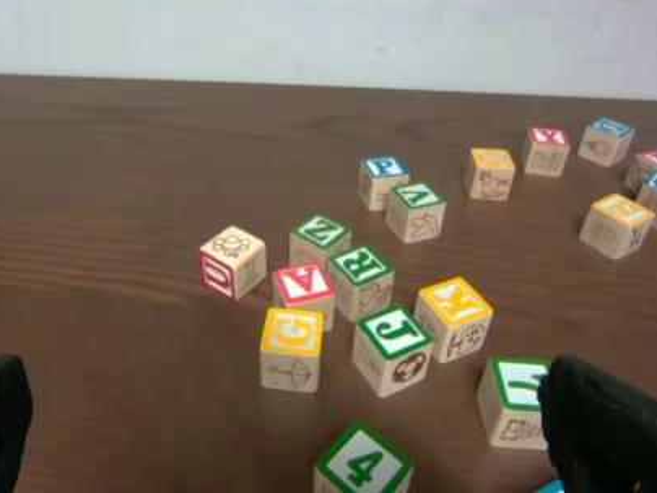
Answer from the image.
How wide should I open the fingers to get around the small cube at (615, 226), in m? 0.038 meters
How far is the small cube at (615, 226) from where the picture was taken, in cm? 34.9 centimeters
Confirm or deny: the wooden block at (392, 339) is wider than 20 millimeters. yes
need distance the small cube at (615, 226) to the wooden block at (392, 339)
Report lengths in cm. 19.2 centimeters
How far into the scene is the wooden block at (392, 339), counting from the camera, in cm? 26.8 centimeters
